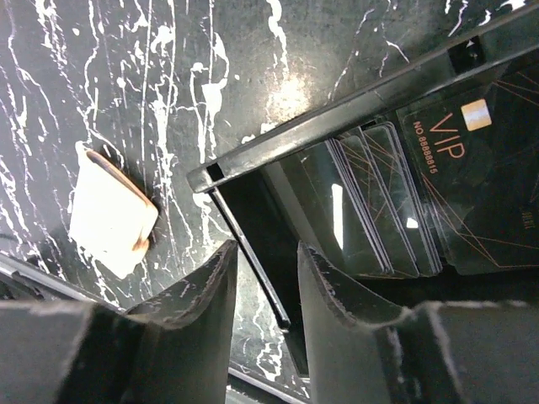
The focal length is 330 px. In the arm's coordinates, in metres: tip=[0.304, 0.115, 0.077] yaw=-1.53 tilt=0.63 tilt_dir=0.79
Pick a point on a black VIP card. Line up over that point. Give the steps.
Black VIP card: at (472, 142)
Spot straight below the gripper: (311, 204)
Error right in the image ≈ 0.074 m
Error up in the image ≈ 0.045 m
Image right, in the arm's axes = (cos(yaw), sin(yaw)) = (cos(-1.53), sin(-1.53)) = (0.041, -0.999)
Image up, in the arm's axes = (-sin(yaw), cos(yaw)) = (0.999, 0.041)
Move = error right · image right + error up · image up = 0.074 · (0.041, -0.999) + 0.045 · (0.999, 0.041) = (0.048, -0.072) m
Goal = tip + move = (0.304, 0.115) + (0.048, -0.072) = (0.352, 0.043) m
Length of the move = √(0.048² + (-0.072)²) = 0.087 m
Already lined up (within 0.02 m)? 0.087 ≥ 0.02, so no
